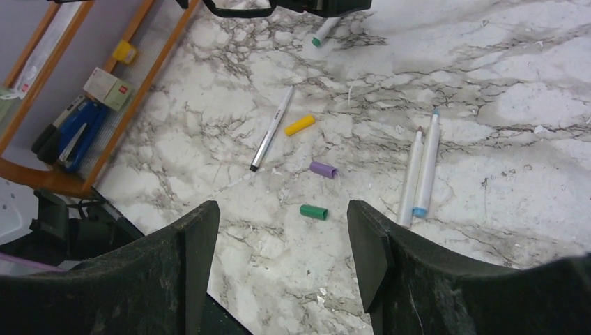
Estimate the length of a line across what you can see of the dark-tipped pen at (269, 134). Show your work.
Physical size ≈ 12.8 cm
Opposite edges: (253, 170), (293, 85)
Size in pixels = sqrt((293 - 253)^2 + (170 - 85)^2) = 94 px
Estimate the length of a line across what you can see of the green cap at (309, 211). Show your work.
Physical size ≈ 3.2 cm
Opposite edges: (299, 209), (326, 215)
Size in pixels = sqrt((326 - 299)^2 + (215 - 209)^2) = 28 px
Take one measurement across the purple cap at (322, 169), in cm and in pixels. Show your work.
Physical size ≈ 3.3 cm
Opposite edges: (310, 165), (337, 174)
Size in pixels = sqrt((337 - 310)^2 + (174 - 165)^2) = 28 px
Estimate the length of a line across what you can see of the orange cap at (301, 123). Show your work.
Physical size ≈ 4.2 cm
Opposite edges: (285, 133), (314, 117)
Size in pixels = sqrt((314 - 285)^2 + (133 - 117)^2) = 33 px
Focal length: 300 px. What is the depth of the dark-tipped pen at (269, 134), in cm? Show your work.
Depth = focal length * physical size / size in pixels = 300 * 12.8 / 94 = 40.9 cm
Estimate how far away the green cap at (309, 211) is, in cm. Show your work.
Depth = focal length * physical size / size in pixels = 300 * 3.2 / 28 = 34.3 cm
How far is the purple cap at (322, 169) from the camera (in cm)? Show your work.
Depth = focal length * physical size / size in pixels = 300 * 3.3 / 28 = 35.4 cm
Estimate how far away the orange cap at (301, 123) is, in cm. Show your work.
Depth = focal length * physical size / size in pixels = 300 * 4.2 / 33 = 38.2 cm
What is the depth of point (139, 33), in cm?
66.0
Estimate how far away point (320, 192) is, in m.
0.35
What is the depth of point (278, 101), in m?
0.42
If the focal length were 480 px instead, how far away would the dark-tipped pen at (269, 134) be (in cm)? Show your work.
Depth = focal length * physical size / size in pixels = 480 * 12.8 / 94 = 65.4 cm
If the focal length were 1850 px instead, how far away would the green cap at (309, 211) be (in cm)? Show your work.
Depth = focal length * physical size / size in pixels = 1850 * 3.2 / 28 = 211.4 cm
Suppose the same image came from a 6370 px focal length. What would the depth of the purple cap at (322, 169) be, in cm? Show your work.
Depth = focal length * physical size / size in pixels = 6370 * 3.3 / 28 = 750.8 cm
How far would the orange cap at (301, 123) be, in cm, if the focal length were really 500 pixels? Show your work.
Depth = focal length * physical size / size in pixels = 500 * 4.2 / 33 = 63.6 cm
